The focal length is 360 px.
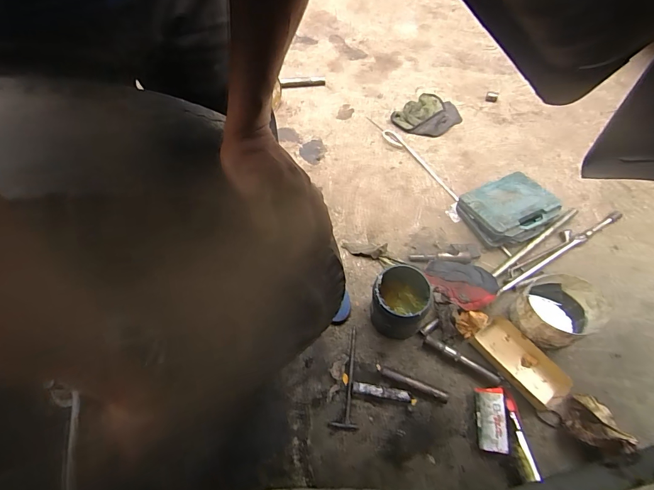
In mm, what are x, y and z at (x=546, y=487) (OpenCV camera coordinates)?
(243, 268, 419)

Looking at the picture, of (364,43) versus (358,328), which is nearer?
(358,328)

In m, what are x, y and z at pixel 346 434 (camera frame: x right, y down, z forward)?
(0.045, 0.432, 0.846)

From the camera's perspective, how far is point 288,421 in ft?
2.85

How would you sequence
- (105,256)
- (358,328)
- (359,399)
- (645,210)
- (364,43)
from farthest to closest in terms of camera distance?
(364,43)
(645,210)
(358,328)
(359,399)
(105,256)

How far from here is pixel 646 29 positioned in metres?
0.24

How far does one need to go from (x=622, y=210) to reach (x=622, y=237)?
11.2 cm

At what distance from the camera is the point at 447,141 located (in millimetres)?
1249

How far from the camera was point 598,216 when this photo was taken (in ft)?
3.53

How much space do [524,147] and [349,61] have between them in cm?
75.9

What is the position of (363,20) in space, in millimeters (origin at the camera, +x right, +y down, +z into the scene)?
(165, -1014, 1552)

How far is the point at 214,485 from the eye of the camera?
30.92 inches

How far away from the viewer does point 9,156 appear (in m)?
0.26

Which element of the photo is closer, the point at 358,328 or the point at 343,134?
the point at 358,328

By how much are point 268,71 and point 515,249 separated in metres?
0.95

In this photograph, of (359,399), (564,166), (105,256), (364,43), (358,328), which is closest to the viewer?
(105,256)

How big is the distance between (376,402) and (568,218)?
77.9 cm

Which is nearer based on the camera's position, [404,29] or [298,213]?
[298,213]

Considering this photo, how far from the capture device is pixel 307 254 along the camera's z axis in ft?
1.42

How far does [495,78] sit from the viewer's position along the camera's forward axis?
1.41m

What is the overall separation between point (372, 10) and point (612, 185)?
46.31 inches

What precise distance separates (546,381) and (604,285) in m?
0.37

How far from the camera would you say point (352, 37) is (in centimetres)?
157.2
